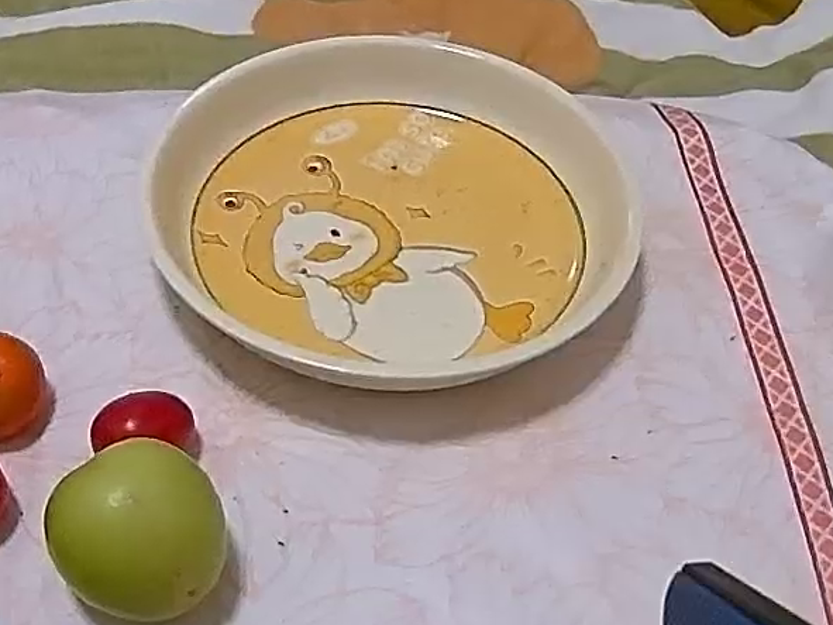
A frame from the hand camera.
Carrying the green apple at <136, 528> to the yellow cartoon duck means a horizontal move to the right in the frame.
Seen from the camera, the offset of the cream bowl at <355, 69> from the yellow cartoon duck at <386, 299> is 0.9cm left, 10.7cm up and 6.8cm forward.
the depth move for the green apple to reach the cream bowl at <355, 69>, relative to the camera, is farther
